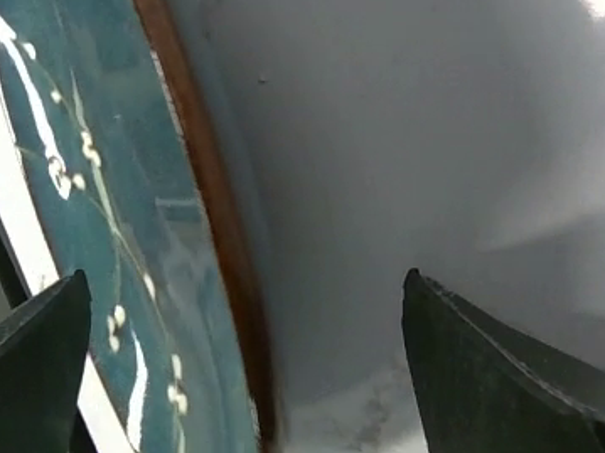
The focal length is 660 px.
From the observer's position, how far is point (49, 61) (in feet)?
0.752

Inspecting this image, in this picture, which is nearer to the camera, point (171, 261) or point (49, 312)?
point (49, 312)

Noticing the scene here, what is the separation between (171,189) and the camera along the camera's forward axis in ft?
0.643

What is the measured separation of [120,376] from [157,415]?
0.031 metres

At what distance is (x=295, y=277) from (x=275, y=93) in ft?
0.169

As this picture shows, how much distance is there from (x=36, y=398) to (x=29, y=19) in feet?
0.528

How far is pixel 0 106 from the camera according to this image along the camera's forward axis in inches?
13.22

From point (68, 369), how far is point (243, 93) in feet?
0.302

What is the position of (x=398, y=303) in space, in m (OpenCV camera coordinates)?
(0.023, 0.018, 0.161)

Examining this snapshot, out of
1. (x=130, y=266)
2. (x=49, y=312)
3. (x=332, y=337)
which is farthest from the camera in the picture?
(x=130, y=266)

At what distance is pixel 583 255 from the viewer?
125 mm

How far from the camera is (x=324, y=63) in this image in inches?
6.34

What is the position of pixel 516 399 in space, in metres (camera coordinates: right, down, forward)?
(0.028, 0.023, 0.090)

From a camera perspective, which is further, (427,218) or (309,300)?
(309,300)

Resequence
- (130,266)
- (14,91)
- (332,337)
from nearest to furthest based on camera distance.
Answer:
(332,337) < (130,266) < (14,91)

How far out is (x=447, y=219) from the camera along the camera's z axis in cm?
14.5

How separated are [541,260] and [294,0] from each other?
0.086 meters

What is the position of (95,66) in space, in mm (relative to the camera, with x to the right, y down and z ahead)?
(-67, -52, 207)

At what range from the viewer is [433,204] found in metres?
0.147

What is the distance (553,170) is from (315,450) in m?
0.114

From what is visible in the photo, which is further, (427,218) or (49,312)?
(427,218)

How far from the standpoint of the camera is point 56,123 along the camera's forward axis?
25.0 centimetres

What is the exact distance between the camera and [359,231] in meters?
0.165
